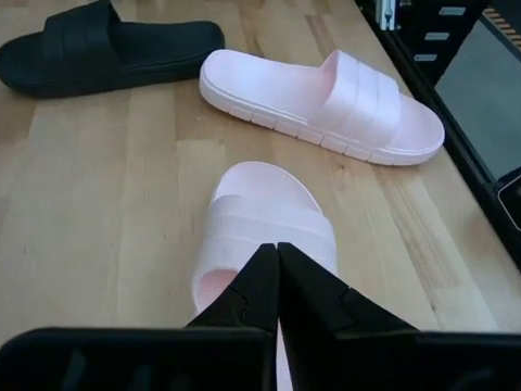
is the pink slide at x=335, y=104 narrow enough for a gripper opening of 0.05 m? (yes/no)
No
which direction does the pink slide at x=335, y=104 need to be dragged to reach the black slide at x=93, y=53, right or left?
Left
